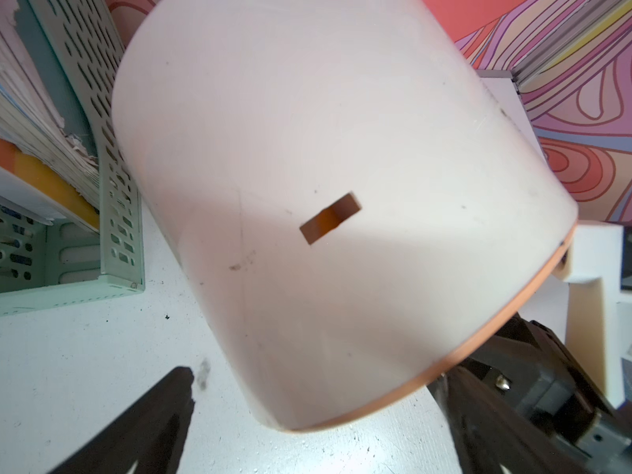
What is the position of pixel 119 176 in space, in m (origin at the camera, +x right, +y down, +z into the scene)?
(-0.188, -0.055, 0.254)

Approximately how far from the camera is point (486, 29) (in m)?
0.47

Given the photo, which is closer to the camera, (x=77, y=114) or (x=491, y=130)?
(x=491, y=130)

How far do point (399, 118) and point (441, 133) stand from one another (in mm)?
17

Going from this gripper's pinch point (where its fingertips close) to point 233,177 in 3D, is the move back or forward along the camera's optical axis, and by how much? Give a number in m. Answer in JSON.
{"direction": "forward", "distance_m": 0.022}

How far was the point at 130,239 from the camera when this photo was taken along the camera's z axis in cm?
26.0

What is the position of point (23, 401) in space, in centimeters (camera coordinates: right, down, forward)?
(-25.9, 13.6, 23.6)

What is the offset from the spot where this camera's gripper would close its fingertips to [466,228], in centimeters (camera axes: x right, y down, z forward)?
(5.4, -5.2, 0.0)

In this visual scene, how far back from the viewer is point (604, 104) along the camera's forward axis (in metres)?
0.49

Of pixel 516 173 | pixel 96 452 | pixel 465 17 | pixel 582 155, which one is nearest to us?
pixel 96 452

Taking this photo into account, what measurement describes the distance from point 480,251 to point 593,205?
26.15 inches

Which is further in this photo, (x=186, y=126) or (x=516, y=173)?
(x=186, y=126)

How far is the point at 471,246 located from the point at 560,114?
0.70 metres

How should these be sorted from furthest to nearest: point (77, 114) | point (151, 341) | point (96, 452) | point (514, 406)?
point (151, 341) > point (77, 114) > point (514, 406) > point (96, 452)

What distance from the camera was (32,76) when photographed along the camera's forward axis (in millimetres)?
147

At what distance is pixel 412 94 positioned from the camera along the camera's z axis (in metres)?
0.11

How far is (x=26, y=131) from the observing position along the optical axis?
0.497 feet

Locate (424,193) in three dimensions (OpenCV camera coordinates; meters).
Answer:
(0.042, -0.016, 0.102)

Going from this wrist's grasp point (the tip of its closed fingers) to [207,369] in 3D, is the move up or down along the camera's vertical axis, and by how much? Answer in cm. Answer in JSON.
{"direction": "down", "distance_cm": 8.1}

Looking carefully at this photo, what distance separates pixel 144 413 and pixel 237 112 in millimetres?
107

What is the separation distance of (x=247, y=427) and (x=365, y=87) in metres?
0.31

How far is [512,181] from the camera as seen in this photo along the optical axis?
3.97 inches

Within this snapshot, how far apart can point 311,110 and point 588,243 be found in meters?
0.17

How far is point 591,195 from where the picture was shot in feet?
1.74

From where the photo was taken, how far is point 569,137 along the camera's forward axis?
54.7 cm

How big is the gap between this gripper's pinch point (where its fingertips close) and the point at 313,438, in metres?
0.25

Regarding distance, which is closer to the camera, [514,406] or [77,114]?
[514,406]
